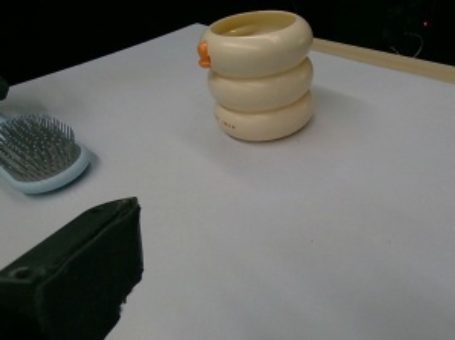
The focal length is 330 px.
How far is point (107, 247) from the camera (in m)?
0.07
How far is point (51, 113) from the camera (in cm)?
43.4
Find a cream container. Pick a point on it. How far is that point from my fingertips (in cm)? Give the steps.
Where the fingertips would meet: at (296, 202), depth ≈ 11.2 cm
Cream container: at (252, 49), depth ≈ 26.7 cm
Ahead = object depth - fingertip depth = 26.7 - 11.2 = 15.5 cm
Right of the fingertips ≈ -2.3 cm
Down from the fingertips ≈ -11.4 cm
Total distance = sqrt(ahead^2 + right^2 + down^2) = sqrt(15.5^2 + (-2.3)^2 + (-11.4)^2) = 19.4 cm
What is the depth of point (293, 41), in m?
0.28
